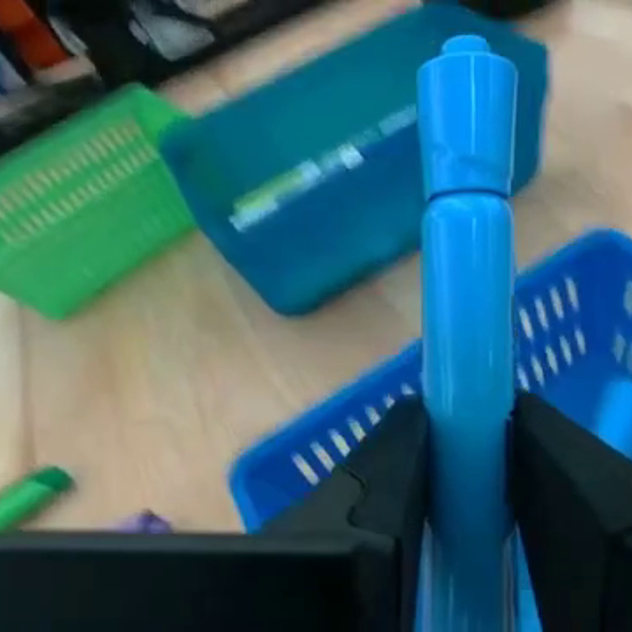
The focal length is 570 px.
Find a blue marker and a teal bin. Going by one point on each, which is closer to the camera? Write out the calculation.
Blue marker: at (466, 79), depth ≈ 10.0 cm
Teal bin: at (294, 164), depth ≈ 35.2 cm
Comparison: 10.0 < 35.2
Answer: blue marker
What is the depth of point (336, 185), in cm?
24.7
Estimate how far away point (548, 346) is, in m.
0.216
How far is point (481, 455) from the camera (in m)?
0.095
